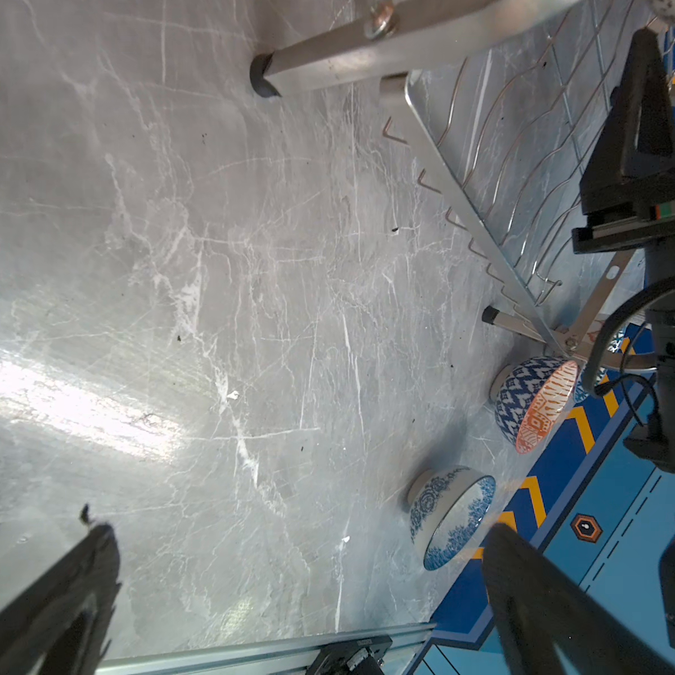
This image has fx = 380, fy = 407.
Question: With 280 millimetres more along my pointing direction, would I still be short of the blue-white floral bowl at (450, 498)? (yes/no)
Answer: no

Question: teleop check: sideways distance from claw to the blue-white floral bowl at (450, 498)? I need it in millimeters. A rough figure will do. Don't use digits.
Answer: right one hundred fifty-three millimetres

